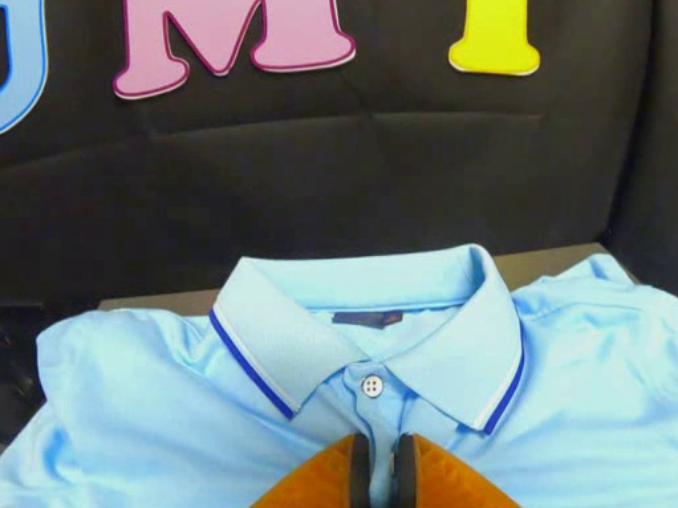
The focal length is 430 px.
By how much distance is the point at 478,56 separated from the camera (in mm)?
595

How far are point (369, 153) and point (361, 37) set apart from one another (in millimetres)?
210

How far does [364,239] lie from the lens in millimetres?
750

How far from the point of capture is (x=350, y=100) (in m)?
0.619

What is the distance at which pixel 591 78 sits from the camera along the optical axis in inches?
24.20

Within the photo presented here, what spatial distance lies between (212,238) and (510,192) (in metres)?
0.528

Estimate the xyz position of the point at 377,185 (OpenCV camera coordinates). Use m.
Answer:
(0.061, -0.129, 0.699)

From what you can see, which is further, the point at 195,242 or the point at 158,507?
the point at 195,242

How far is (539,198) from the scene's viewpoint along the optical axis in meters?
0.750

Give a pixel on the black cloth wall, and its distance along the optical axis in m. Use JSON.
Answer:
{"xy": [328, 183], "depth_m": 0.686}

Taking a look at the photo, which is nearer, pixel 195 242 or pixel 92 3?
pixel 92 3

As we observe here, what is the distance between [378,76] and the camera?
60.2cm

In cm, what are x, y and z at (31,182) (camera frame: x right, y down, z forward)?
(-51.9, -14.0, 58.3)

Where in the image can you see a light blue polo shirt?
[593, 422]

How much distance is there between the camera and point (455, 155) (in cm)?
68.7

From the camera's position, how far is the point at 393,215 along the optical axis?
28.89 inches

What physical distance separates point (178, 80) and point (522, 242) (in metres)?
0.697

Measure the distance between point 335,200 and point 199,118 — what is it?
0.867 feet

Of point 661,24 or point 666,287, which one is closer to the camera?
point 661,24
